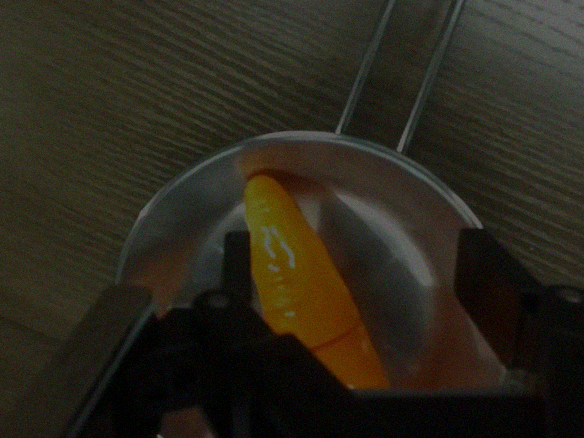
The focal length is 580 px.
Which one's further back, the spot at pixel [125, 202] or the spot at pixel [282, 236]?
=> spot at pixel [125, 202]
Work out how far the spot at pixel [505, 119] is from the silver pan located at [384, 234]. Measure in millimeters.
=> 59
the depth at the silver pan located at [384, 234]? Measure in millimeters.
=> 217
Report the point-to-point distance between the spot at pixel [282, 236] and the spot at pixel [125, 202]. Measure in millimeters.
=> 72
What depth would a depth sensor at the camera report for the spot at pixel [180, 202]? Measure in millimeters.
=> 206
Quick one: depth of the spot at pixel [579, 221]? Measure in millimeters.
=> 215
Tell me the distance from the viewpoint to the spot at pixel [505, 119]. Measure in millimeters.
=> 210
